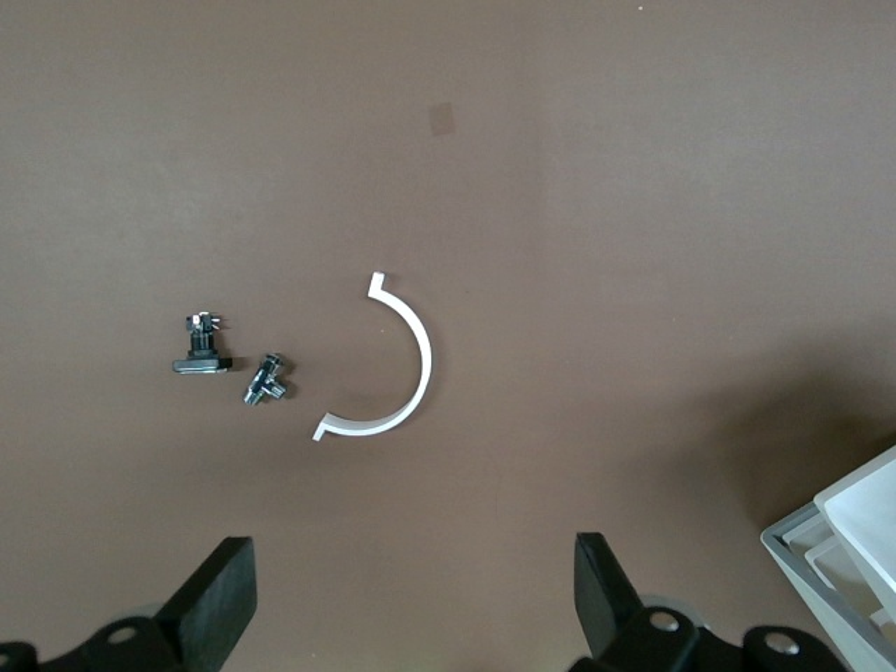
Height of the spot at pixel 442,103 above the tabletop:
0 cm
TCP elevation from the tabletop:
42 cm
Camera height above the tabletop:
57 cm
